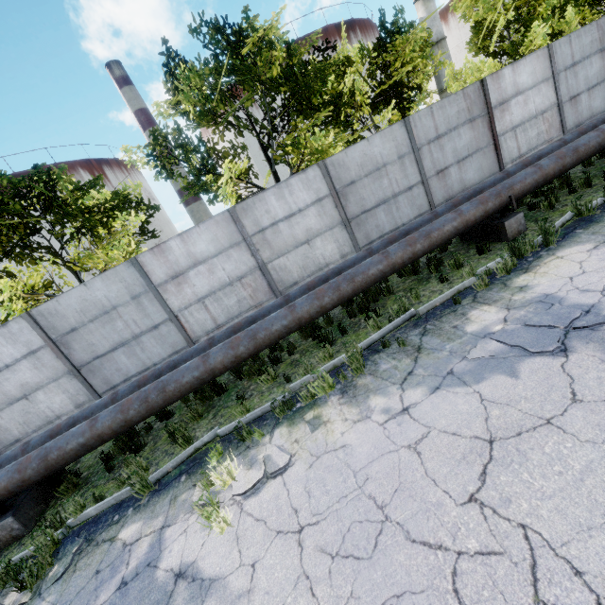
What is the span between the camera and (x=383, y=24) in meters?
11.0

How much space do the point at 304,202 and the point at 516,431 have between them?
24.3 feet

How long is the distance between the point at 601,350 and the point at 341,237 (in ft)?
22.0

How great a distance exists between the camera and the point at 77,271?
483 inches

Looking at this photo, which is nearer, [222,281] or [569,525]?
[569,525]

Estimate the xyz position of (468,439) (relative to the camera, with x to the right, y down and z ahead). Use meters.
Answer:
(1.88, 1.55, 3.42)

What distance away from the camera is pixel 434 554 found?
2.65 m

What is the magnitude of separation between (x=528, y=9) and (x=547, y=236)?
12.1 m

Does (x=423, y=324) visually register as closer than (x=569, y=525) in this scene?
No

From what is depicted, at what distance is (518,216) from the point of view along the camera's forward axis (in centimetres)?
720

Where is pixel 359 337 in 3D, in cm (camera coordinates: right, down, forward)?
(124, 77, 654)

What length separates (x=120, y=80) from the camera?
55031 mm

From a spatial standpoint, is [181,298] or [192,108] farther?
[192,108]

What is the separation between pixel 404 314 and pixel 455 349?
1523 mm

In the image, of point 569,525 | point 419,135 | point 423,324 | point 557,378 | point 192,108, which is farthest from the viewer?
point 192,108

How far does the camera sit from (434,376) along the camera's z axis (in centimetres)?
452

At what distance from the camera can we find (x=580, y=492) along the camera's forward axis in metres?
2.56

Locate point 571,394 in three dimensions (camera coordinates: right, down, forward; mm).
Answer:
(2959, 1014, 3328)

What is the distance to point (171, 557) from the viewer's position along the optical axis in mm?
3857

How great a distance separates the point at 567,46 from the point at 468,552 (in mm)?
14900

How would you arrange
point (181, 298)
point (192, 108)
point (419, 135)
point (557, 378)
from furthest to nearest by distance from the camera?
point (192, 108)
point (419, 135)
point (181, 298)
point (557, 378)

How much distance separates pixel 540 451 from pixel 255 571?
10.4ft

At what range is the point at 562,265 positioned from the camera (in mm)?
5480
